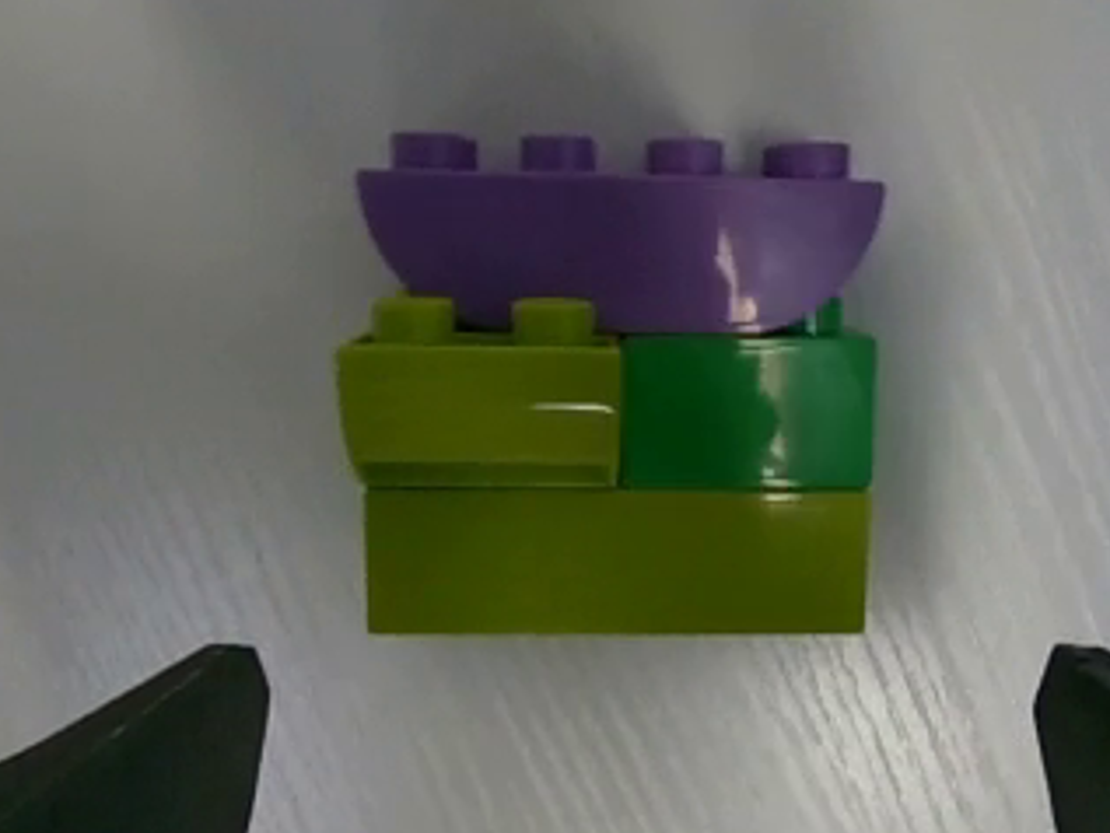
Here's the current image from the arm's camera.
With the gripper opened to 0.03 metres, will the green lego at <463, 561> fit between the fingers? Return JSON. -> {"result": true}
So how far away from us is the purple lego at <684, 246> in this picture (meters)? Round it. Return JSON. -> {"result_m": 0.17}
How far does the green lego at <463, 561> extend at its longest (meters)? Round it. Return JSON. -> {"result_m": 0.06}
